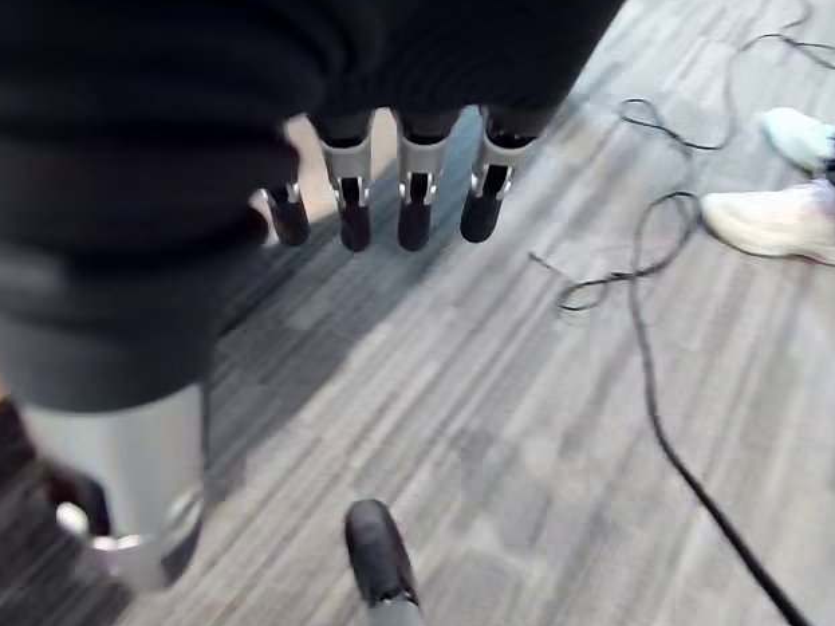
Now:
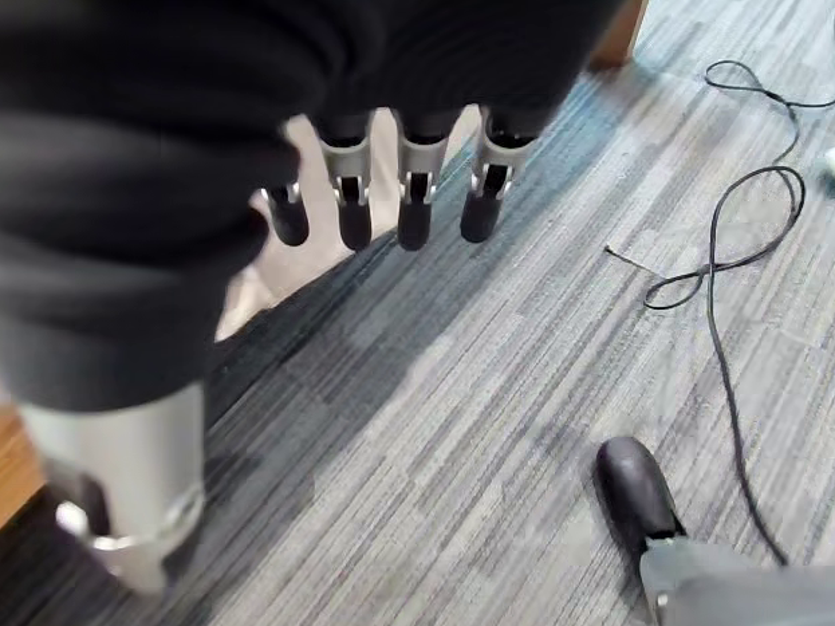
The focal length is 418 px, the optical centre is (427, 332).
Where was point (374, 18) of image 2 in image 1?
on the gripper
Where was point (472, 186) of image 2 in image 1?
on the gripper
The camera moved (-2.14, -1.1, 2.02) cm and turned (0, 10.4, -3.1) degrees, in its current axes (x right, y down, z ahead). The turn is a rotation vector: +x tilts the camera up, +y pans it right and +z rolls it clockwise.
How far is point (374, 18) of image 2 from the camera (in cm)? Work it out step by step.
In image 1: it moves with the camera, so can't triangulate
Depth by eye ≈ 6.7 cm
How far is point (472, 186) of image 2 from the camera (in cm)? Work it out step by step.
In image 1: it moves with the camera, so can't triangulate
Depth by eye ≈ 17.8 cm
